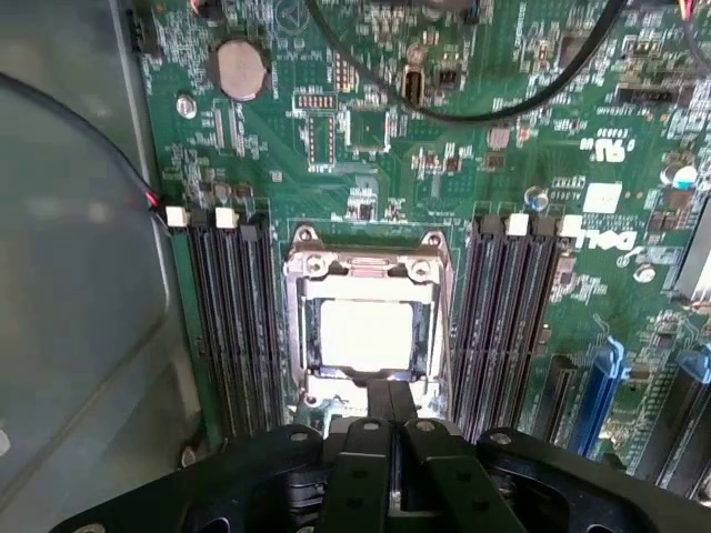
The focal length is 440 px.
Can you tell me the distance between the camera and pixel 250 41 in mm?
163

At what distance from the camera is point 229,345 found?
0.221 m

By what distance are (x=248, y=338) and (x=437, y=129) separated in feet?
0.435

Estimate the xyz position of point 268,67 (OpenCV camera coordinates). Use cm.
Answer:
(-3.3, -7.8, 16.5)

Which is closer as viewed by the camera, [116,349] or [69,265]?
[69,265]

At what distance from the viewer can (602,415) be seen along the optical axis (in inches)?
8.50

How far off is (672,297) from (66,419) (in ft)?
0.812

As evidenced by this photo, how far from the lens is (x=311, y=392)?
228mm

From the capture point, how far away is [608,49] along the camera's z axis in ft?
0.510

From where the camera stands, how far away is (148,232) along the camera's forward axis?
0.615 feet

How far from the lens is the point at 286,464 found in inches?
3.75

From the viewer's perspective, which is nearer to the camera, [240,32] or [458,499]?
[458,499]

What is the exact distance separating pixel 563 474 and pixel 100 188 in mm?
164

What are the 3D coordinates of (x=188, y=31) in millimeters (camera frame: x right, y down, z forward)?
(-63, -91, 163)

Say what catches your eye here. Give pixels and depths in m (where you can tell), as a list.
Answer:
- cpu (364, 332): 0.206 m
- black cable (502, 114)
- metal-framed socket (301, 292): 0.202 m
- green motherboard (366, 133): 0.175 m

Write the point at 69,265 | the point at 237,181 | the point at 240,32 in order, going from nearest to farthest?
the point at 69,265, the point at 240,32, the point at 237,181

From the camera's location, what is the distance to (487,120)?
155 mm

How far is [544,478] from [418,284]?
11.1 centimetres
